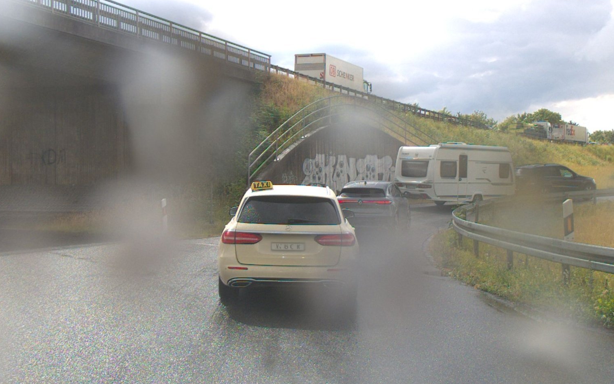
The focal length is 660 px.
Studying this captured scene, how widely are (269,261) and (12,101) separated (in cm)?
2674

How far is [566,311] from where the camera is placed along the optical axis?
25.9 feet

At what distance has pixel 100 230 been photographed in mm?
21001

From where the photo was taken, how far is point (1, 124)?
3083cm

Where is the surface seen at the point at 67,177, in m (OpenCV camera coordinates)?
(-10.58, -0.59, 29.28)

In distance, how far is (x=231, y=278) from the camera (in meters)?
7.74

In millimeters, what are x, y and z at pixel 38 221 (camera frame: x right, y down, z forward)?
(-10859, 1108, 26835)

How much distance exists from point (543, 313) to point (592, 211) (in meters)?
18.5

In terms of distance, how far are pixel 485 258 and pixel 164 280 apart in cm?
637

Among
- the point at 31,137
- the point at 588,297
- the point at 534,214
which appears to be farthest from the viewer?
the point at 31,137

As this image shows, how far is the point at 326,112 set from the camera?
3071cm

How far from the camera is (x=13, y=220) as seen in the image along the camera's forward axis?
27.6 m

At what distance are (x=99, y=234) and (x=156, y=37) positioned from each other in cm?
973

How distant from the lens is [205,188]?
26.4 m

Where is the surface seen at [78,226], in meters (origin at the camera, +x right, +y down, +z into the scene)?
(-8.01, 1.14, 23.26)

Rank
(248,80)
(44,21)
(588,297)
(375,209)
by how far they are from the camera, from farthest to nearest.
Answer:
(248,80) → (44,21) → (375,209) → (588,297)

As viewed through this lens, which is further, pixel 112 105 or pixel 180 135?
pixel 112 105

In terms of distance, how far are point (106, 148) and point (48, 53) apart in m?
6.21

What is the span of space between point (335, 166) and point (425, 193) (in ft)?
16.2

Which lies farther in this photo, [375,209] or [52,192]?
[52,192]

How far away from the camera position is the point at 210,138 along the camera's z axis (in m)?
22.2

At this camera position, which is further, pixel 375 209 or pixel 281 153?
pixel 281 153

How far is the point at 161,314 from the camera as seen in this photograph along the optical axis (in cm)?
774
